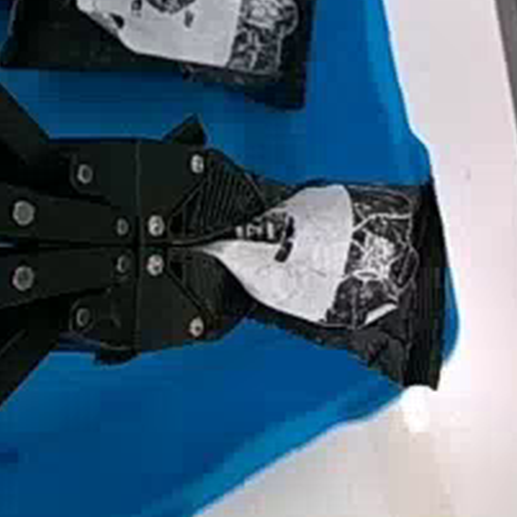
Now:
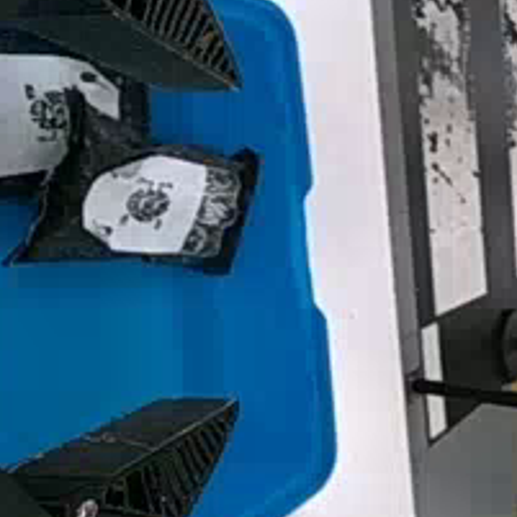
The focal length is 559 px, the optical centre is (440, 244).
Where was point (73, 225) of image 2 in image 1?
[67, 8]
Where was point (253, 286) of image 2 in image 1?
[333, 117]
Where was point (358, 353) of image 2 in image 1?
[482, 219]
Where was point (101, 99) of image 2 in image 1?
out of view
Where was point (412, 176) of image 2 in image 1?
out of view
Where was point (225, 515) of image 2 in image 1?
[324, 392]
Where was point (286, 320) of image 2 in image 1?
[378, 154]
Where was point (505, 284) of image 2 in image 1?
out of view
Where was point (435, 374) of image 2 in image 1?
out of view
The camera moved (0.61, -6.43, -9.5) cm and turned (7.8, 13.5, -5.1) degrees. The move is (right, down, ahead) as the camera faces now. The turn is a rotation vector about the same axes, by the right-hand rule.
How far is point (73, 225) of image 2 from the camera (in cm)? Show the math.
In image 1: (67, 8)
Lens distortion: too large to triangulate
Estimated depth ≈ 27.0 cm
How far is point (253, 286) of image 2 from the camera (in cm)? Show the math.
In image 1: (333, 117)
Lens distortion: small
Without the rotation = (333, 117) rotated by (-7.8, -13.5, 5.1) degrees = (201, 173)
Disparity in y = 173 − 286 = -113 px
Pixels from centre = 173 − 244 = -71 px
Depth = (focal length × move down − pixels from centre × move ahead) ÷ disparity = (559 × (-6.43) − (-71) × (-9.5)) ÷ (-113) = (-3594.37 − 674.5) ÷ (-113) = -4268.87 ÷ (-113) = 37.8 cm
